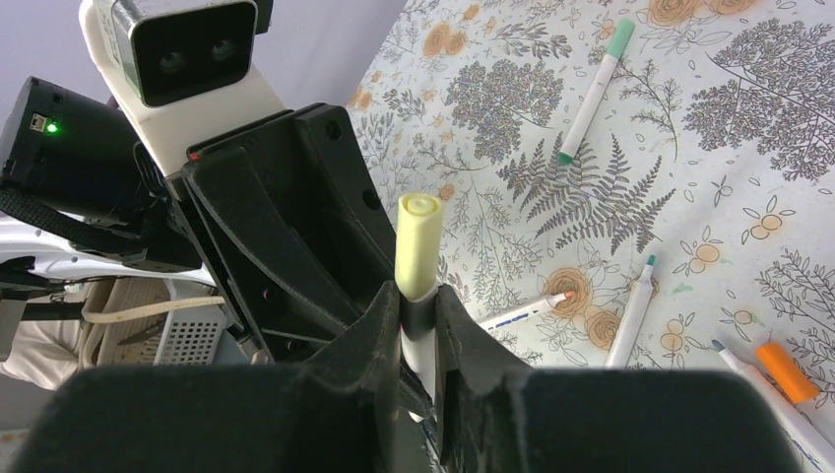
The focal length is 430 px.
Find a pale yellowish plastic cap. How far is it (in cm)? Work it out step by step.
Pixel: (418, 206)
Opposite edges: (395, 245), (440, 248)
Apparent size = sqrt((440 - 395)^2 + (248 - 245)^2) = 45 px
True size ≈ 1.2 cm
Depth = focal length * true size / apparent size = 430 * 1.2 / 45 = 11.5 cm
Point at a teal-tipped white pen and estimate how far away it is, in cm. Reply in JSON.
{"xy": [624, 30], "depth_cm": 34.1}
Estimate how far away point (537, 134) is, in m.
0.386
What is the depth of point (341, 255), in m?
0.192
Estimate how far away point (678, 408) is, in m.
0.032
